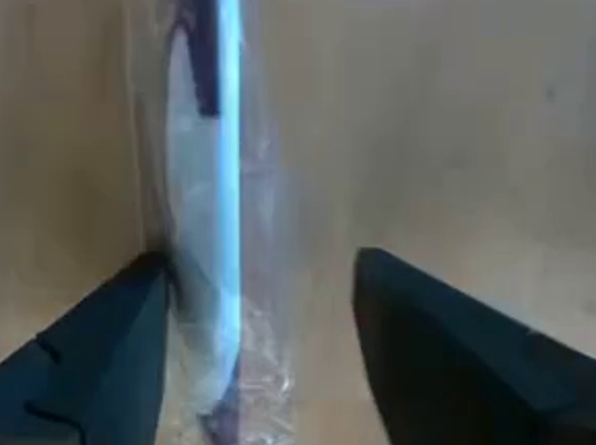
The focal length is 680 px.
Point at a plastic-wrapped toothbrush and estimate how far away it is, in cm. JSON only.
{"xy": [201, 75], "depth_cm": 9.4}
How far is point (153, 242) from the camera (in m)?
0.102
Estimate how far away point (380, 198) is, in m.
0.111
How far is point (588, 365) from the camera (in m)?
0.069
